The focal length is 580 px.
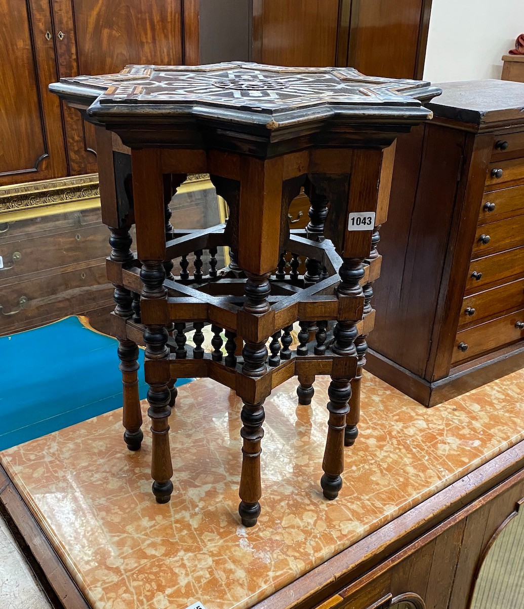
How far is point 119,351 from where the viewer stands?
3.56 ft

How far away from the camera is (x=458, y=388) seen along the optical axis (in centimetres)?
145

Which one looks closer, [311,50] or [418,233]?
[418,233]

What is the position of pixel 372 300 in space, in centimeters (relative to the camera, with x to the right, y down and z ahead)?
(29, -1, 150)

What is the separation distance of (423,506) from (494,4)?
323cm

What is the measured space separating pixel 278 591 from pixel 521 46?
11.6ft

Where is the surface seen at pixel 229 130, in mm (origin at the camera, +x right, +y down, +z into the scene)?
(-40, -217, 722)

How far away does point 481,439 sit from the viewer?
1.30 metres

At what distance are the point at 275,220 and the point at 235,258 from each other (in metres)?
0.12

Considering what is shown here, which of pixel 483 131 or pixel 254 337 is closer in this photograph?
pixel 254 337

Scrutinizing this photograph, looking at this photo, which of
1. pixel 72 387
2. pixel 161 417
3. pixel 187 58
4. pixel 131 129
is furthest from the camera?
pixel 187 58

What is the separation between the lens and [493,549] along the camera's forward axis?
1.41 m

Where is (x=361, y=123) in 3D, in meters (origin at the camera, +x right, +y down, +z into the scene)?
(0.13, -0.24, 0.77)

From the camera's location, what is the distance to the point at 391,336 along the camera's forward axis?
1.46 meters

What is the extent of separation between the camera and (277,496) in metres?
1.10

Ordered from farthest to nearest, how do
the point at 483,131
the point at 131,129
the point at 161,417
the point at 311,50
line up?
the point at 311,50, the point at 483,131, the point at 161,417, the point at 131,129

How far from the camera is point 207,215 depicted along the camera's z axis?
2.04 meters

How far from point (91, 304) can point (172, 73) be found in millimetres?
997

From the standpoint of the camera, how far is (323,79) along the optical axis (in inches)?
40.6

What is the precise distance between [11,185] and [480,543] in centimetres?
153

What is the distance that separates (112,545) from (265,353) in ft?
1.45

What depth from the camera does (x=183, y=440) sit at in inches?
49.2

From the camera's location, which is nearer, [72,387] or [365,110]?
[365,110]
